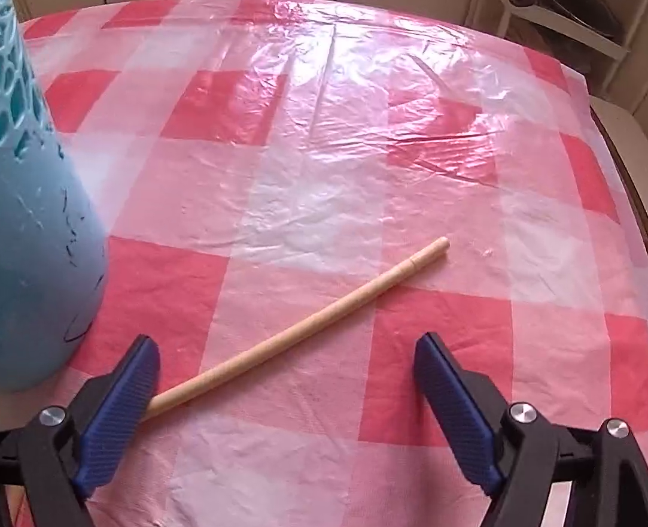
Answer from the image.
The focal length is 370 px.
sensor-to-pixel (203, 433) distance - 10.4 centimetres
closer: pixel (338, 273) or pixel (585, 133) - pixel (338, 273)
d(pixel (120, 41), pixel (203, 433)) - 25.2 centimetres
pixel (176, 75) depth beyond pixel (419, 516) - 8.4 centimetres
